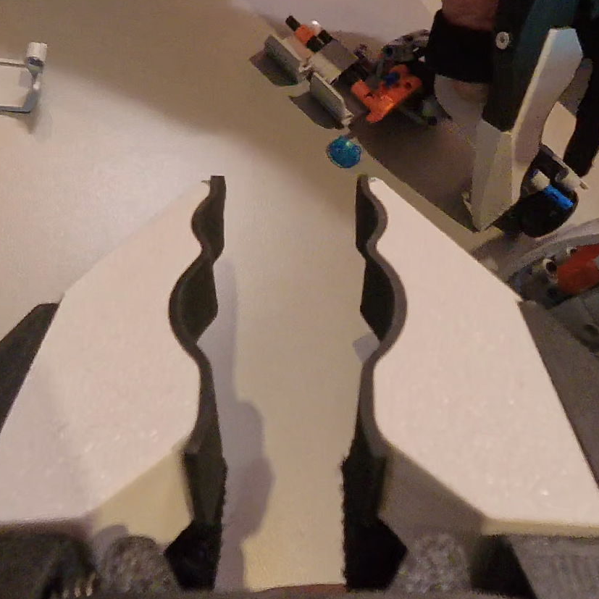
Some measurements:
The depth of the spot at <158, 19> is 0.264 m.
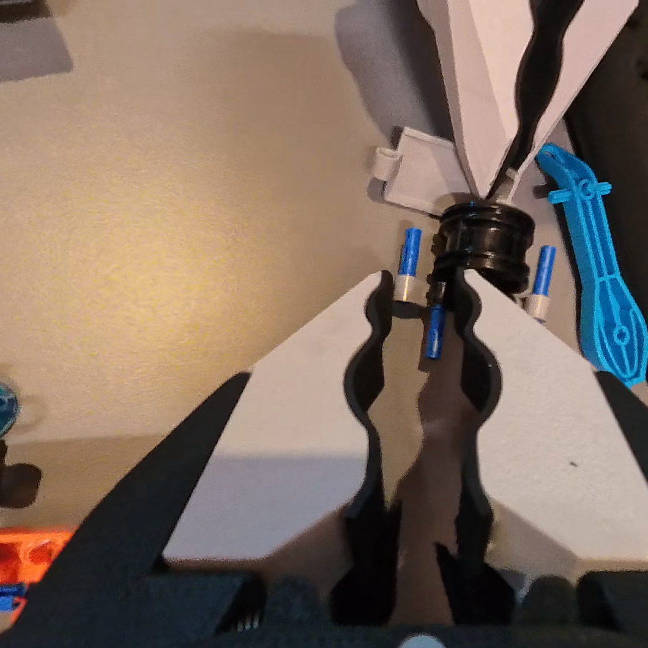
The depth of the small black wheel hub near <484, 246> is 0.137 m.
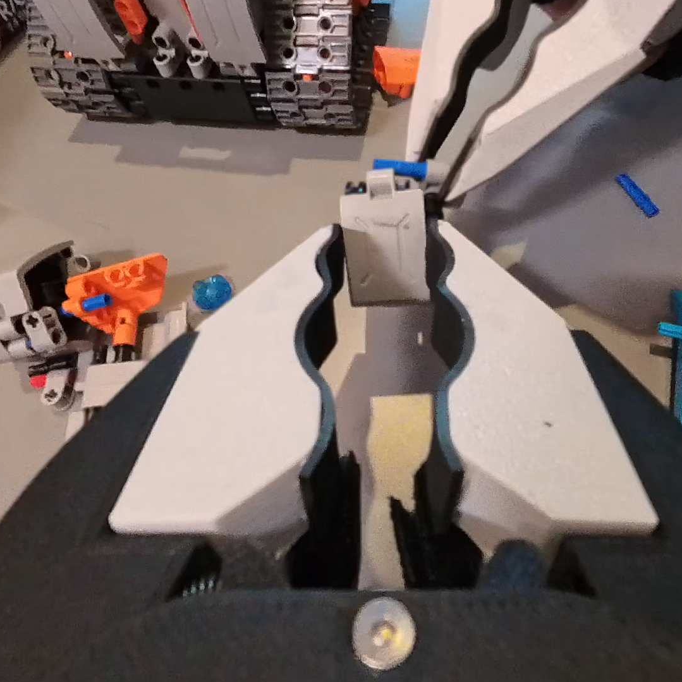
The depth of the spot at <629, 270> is 0.194 m.
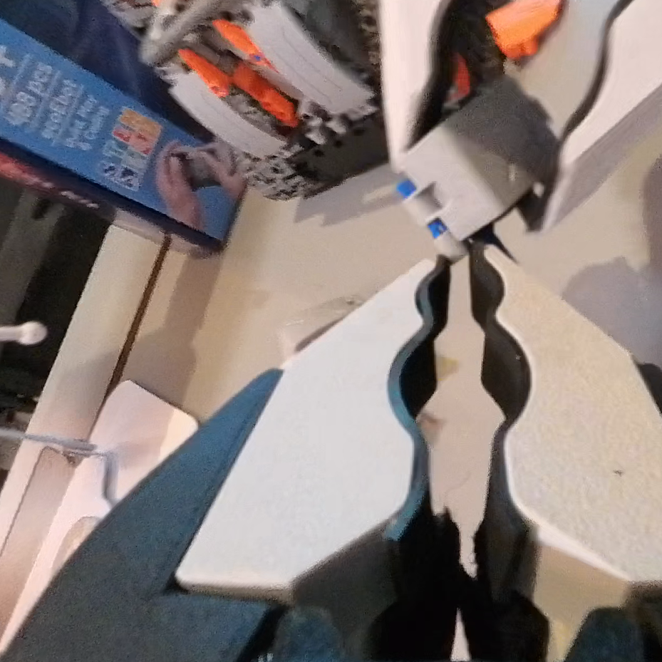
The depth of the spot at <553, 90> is 0.232 m.
